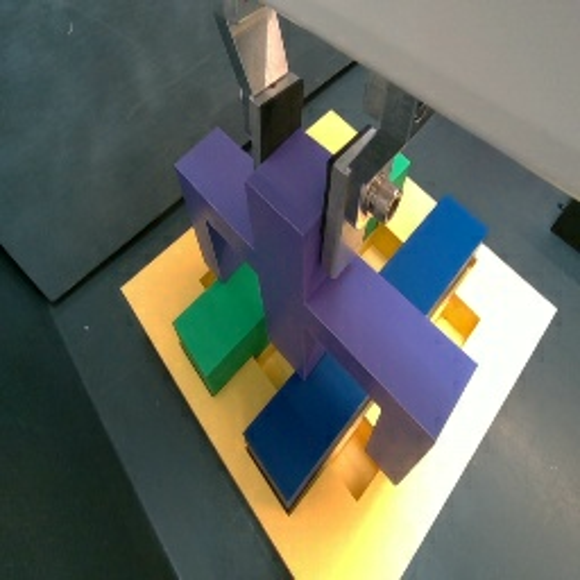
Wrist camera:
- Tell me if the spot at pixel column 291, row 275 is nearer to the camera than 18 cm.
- Yes.
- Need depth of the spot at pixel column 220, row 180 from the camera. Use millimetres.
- The spot at pixel column 220, row 180 sits about 181 mm away.
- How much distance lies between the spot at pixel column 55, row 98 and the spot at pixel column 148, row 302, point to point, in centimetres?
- 16.6 cm or so.
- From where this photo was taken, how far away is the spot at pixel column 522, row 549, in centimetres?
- The depth is 24.4 cm.
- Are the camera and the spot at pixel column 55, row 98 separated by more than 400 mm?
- No.
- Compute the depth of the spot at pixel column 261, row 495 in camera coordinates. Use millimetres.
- The depth is 208 mm.
